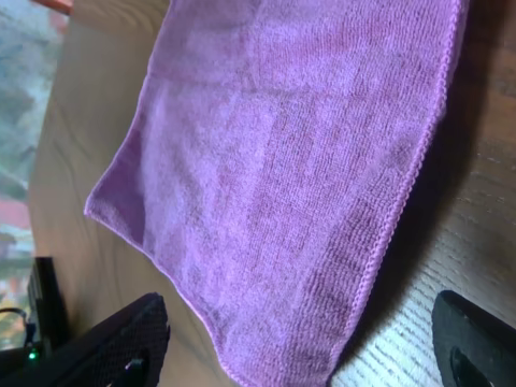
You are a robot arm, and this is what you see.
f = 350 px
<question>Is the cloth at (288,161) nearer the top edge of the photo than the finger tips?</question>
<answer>yes</answer>
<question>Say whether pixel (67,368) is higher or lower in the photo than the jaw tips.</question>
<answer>lower</answer>
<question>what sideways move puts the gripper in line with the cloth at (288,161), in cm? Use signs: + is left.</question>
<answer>0.4</answer>
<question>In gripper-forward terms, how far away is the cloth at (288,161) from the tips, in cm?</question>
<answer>11.1</answer>
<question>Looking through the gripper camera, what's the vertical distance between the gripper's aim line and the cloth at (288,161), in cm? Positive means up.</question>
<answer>0.6</answer>
